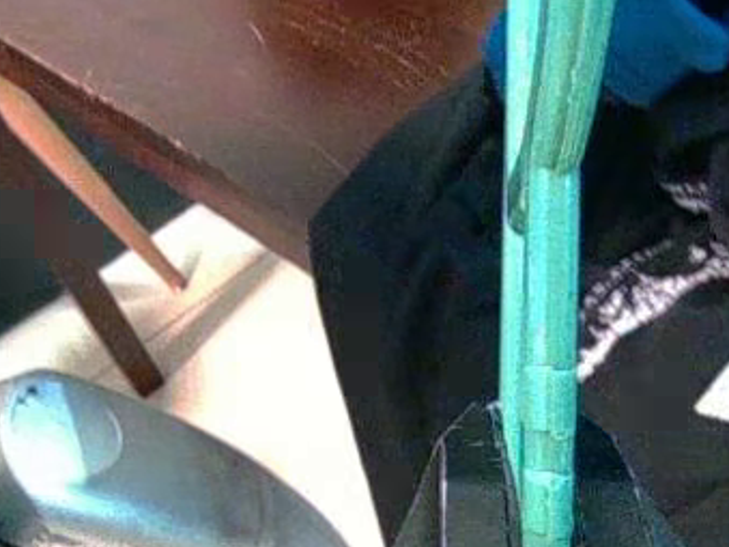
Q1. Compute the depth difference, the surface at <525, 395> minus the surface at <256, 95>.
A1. Roughly -41.0cm.

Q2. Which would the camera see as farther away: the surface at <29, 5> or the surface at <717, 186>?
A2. The surface at <29, 5>.

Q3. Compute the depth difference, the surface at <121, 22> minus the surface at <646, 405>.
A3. Roughly 31.1cm.

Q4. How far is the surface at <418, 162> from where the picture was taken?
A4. Roughly 37.8cm.

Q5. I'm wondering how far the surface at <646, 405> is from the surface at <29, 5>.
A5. Roughly 50.0cm.

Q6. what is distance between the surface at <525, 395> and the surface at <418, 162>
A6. Roughly 30.3cm.

